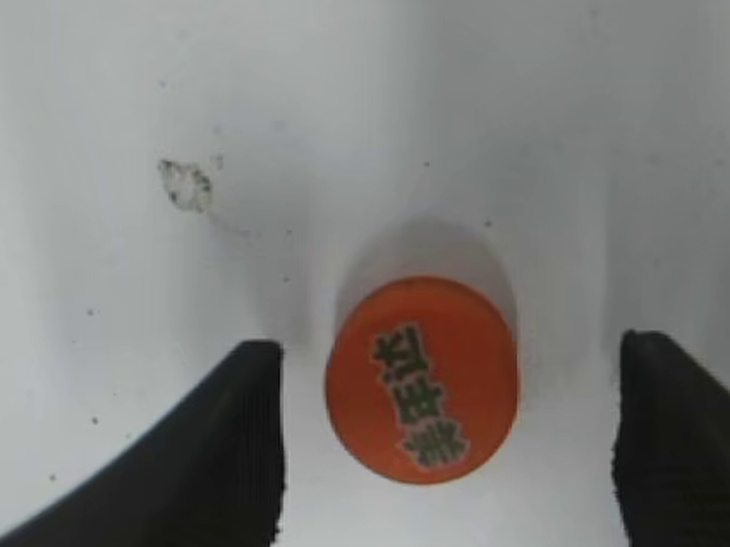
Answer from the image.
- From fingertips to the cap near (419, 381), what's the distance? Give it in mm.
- Roughly 9 millimeters.
